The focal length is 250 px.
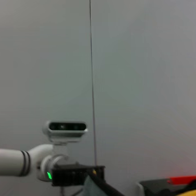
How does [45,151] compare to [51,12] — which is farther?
[51,12]

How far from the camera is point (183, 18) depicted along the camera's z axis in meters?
0.88

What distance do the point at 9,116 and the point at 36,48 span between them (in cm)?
22.0

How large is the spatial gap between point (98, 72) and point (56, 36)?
17.3 centimetres

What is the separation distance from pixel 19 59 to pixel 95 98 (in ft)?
0.84

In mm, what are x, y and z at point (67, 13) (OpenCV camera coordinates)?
(-98, -268, 788)

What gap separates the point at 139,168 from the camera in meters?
0.79

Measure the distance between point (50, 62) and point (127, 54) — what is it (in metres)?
0.25

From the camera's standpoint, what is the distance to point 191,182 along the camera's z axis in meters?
0.75

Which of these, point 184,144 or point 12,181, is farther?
point 184,144

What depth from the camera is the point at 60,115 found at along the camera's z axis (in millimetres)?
753

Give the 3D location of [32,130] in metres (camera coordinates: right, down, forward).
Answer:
(-0.194, 0.095, 0.732)

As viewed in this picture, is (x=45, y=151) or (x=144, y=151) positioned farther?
(x=144, y=151)

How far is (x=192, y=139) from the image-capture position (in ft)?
2.76

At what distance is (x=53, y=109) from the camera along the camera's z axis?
75.0 centimetres

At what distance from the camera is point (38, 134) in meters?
0.73

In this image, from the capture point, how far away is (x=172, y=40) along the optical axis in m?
0.86
